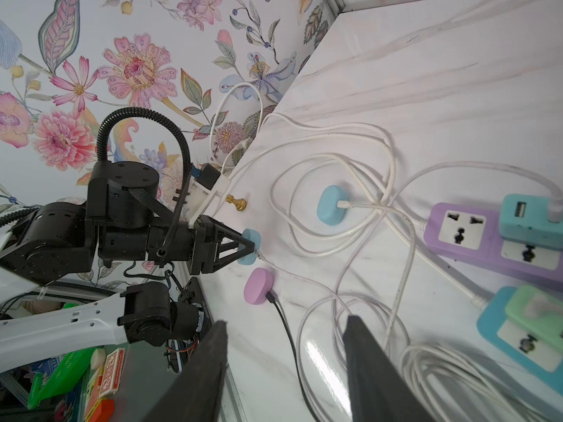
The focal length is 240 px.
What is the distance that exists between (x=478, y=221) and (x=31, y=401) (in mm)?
1198

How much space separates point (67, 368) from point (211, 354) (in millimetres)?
977

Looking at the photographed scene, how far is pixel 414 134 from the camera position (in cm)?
35.0

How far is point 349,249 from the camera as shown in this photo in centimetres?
34.7

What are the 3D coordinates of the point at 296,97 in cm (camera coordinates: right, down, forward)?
(3.8, -26.9, 59.2)

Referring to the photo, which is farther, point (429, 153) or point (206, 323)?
point (206, 323)

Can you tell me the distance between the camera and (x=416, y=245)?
0.292m

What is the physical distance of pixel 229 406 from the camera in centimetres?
38.2

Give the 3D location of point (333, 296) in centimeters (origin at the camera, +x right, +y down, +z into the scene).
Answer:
(7.2, 11.0, 33.3)

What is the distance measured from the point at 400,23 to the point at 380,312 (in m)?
0.500

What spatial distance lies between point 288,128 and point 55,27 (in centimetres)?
48.6

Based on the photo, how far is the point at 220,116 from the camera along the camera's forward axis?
2.157ft

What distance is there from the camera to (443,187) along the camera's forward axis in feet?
0.981

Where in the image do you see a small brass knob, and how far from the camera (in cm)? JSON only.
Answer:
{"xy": [236, 203], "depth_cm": 55.1}

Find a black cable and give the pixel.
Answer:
(288, 333)

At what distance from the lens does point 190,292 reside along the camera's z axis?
54.8 cm

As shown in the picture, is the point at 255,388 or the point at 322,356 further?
the point at 255,388

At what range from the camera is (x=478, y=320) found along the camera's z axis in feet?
0.708

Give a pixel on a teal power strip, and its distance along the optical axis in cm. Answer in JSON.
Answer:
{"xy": [489, 321], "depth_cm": 21.1}

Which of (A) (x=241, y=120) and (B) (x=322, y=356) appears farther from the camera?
(A) (x=241, y=120)
